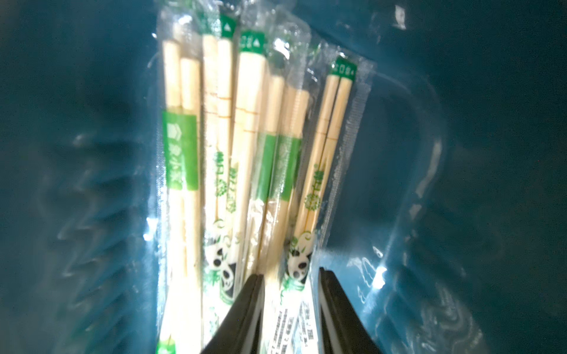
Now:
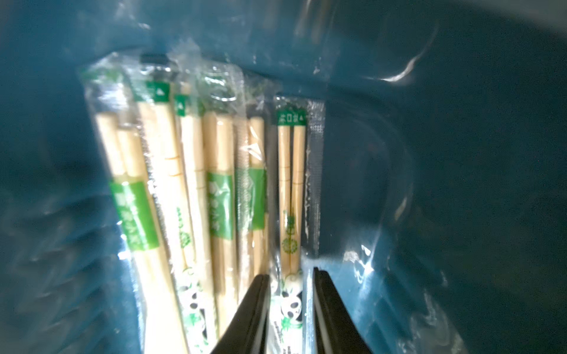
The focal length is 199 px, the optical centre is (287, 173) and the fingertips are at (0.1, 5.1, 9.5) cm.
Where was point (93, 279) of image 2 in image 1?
[115, 230]
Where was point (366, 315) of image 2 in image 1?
[378, 307]
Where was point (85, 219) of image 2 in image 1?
[114, 164]
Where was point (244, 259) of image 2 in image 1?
[267, 228]
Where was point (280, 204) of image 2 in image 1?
[312, 157]
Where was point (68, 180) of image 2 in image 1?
[99, 116]
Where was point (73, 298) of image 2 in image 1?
[91, 249]
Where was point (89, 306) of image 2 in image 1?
[109, 259]
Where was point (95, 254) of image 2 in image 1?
[121, 203]
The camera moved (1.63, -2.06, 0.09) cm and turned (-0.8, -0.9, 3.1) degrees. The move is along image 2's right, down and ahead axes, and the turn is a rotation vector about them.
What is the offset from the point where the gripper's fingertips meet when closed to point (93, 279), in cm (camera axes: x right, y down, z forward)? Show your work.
In image 1: (115, 230)
Lens distortion: small
Corrected for the turn = (115, 230) rotated by (0.8, 0.9, -3.1) degrees = (124, 235)
Disparity in y = 235 - 279 = -44 px
Pixels from centre = 235 - 173 = 62 px
Depth = (focal length * move down - pixels from centre * move ahead) / disparity = (199 * (-2.06) - 62 * 0.09) / (-44) = (-409.94 - 5.58) / (-44) = -415.52 / (-44) = 9.4 cm
Right of the camera ~ -9.3 cm
Down from the camera ~ 4.7 cm
From the fingertips = (right, down, depth) - fingertips = (-9.3, 4.7, 9.4) - (0.1, 5.1, 9.5) = (-9.4, -0.4, -0.1) cm
Between the fingers? no
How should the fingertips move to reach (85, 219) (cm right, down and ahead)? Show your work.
In image 1: (114, 164)
Lens distortion: small
Corrected for the turn = (114, 164) rotated by (0.8, 0.9, -3.1) degrees = (119, 171)
Disparity in y = 171 - 219 = -48 px
Pixels from centre = 171 - 173 = -2 px
Depth = (focal length * move down - pixels from centre * move ahead) / disparity = (199 * (-2.06) - (-2) * 0.09) / (-48) = (-409.94 - (-0.18)) / (-48) = -409.76 / (-48) = 8.5 cm
Right of the camera ~ -8.7 cm
Down from the camera ~ 1.8 cm
From the fingertips = (right, down, depth) - fingertips = (-8.7, 1.8, 8.5) - (0.1, 5.1, 9.5) = (-8.8, -3.3, -1.0) cm
Between the fingers? no
